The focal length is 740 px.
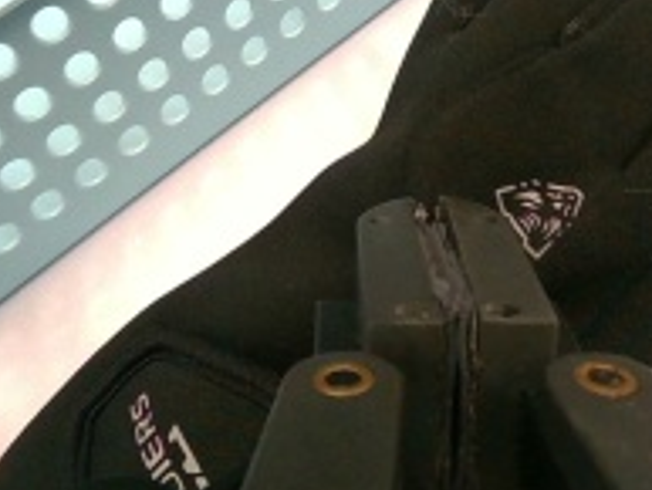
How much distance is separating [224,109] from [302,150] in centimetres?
2.8

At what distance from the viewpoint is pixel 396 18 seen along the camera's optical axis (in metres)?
0.247

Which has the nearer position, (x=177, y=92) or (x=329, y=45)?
(x=177, y=92)

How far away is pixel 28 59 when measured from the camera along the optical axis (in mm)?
177

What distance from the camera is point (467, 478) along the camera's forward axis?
8.1cm

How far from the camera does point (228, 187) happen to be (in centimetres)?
22.8

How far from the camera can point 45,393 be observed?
20.7 centimetres

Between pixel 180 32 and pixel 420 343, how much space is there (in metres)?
0.150

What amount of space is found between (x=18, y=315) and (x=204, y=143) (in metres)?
0.076

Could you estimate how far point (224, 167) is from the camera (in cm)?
23.2

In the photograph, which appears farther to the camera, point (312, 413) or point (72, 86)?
point (72, 86)

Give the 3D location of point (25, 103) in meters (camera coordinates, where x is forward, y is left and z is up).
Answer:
(0.185, 0.074, 0.035)

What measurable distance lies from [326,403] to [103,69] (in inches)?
5.91

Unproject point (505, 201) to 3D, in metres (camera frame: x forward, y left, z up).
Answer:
(0.116, -0.029, 0.007)

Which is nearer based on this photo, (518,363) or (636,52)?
(518,363)

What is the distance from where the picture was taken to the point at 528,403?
75mm

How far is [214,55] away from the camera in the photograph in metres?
0.215

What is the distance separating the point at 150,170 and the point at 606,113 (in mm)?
153

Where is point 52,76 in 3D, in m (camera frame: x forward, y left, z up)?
(0.184, 0.068, 0.042)

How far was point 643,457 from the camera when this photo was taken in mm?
59

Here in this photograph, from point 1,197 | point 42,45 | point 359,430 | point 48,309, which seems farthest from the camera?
point 48,309

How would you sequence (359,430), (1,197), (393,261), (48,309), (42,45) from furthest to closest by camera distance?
(48,309)
(1,197)
(42,45)
(393,261)
(359,430)
